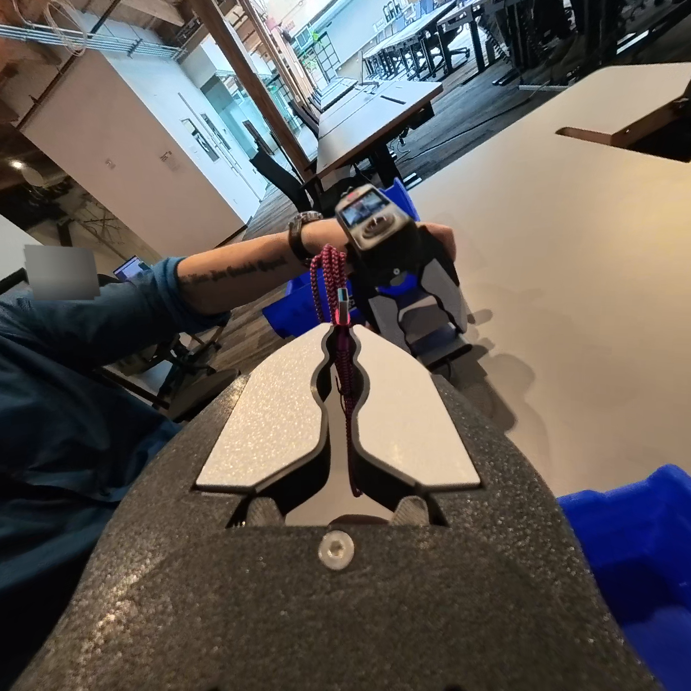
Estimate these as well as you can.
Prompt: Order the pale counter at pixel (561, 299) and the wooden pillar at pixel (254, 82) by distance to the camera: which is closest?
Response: The pale counter

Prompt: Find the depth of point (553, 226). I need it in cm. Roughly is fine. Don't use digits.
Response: Thirty-nine centimetres

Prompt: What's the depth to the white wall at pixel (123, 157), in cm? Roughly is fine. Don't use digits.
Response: Four hundred ninety centimetres

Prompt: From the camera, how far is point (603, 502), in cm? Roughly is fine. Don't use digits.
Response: Fourteen centimetres

